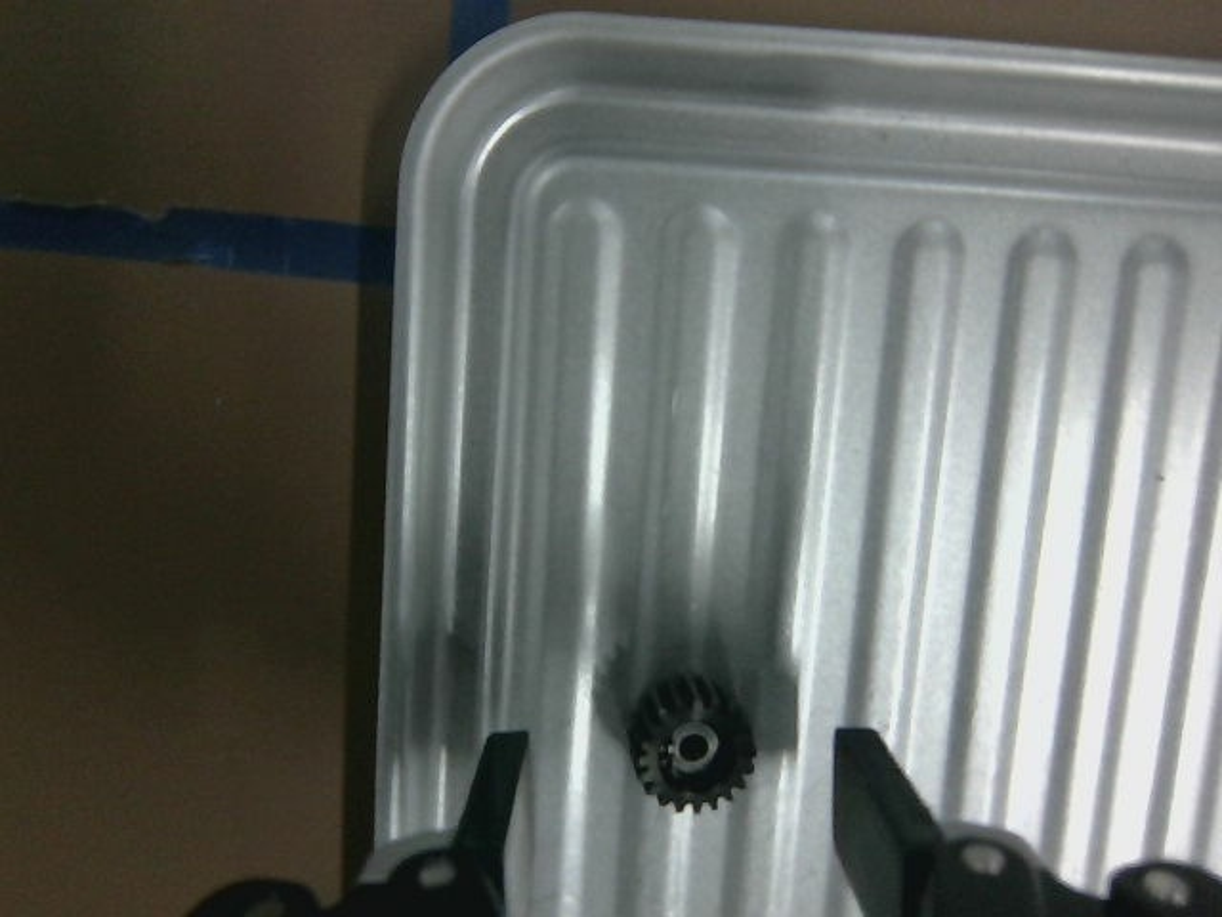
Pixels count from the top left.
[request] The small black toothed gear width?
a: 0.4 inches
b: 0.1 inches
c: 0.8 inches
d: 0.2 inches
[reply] c
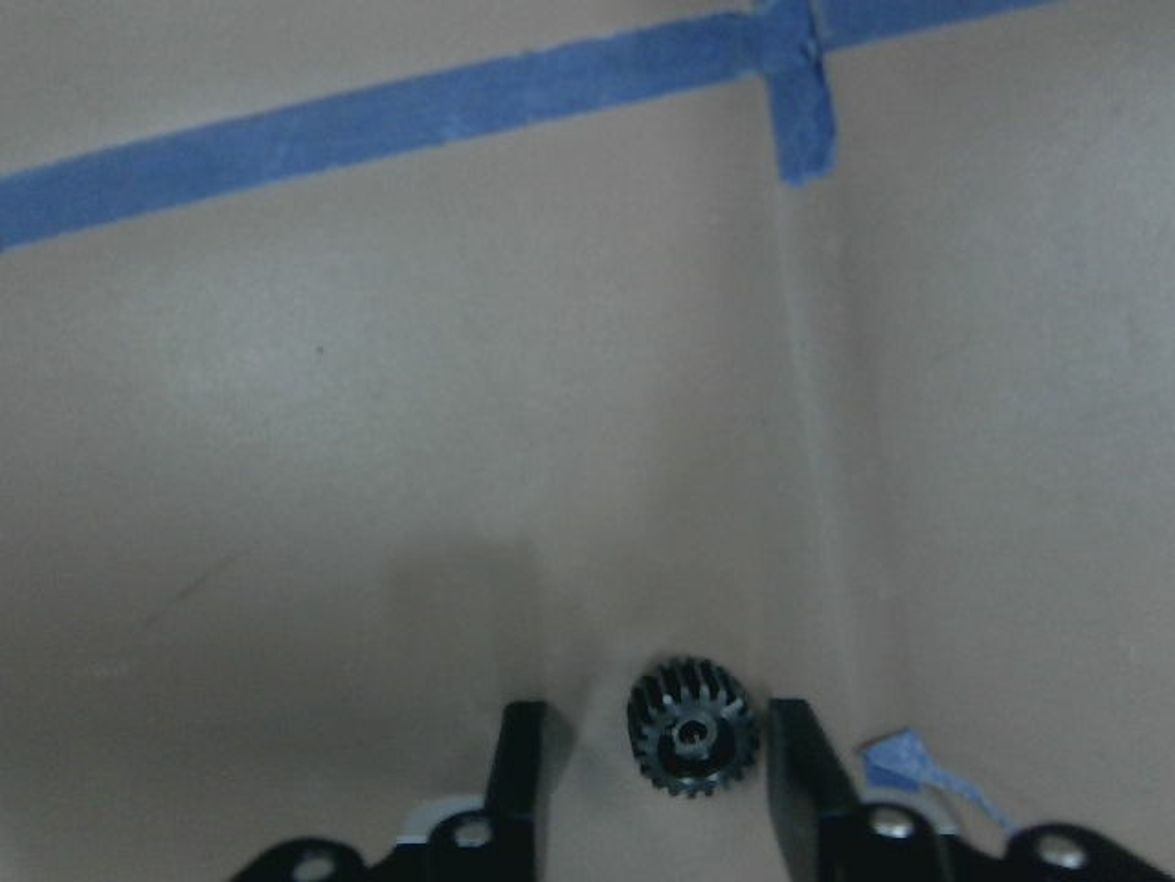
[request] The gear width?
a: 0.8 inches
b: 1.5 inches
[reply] a
